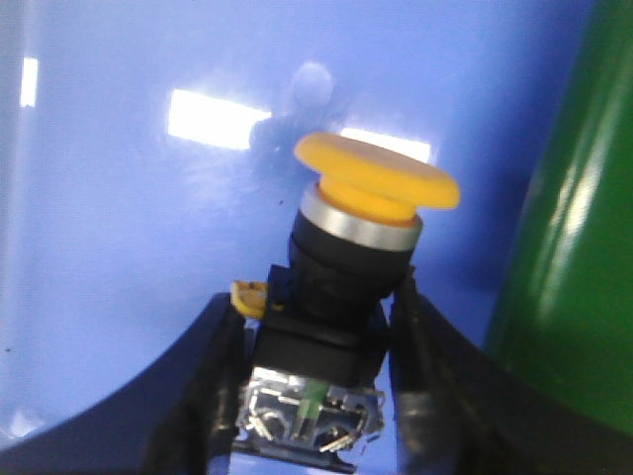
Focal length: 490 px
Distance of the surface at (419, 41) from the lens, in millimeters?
181
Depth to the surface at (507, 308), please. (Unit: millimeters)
154
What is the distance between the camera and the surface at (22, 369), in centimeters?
20.8
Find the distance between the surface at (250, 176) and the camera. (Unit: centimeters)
19.2
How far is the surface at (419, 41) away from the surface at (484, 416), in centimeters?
14.8
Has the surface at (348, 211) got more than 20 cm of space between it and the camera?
No
